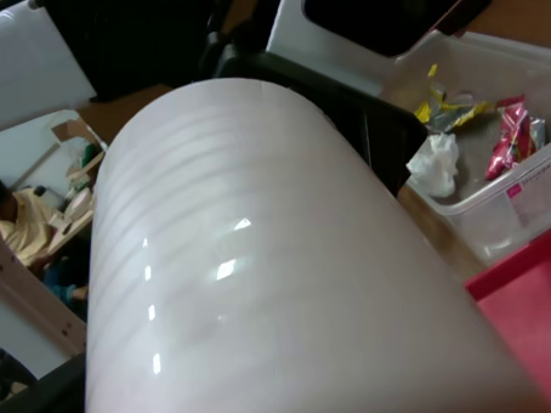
Gripper needs to go left or right to reach the red wrapper seen at <513, 148>?
right
Is the gripper going to be short of the red wrapper seen at <513, 148> even after moving 70 centimeters in the direction it points? Return a boolean.
False
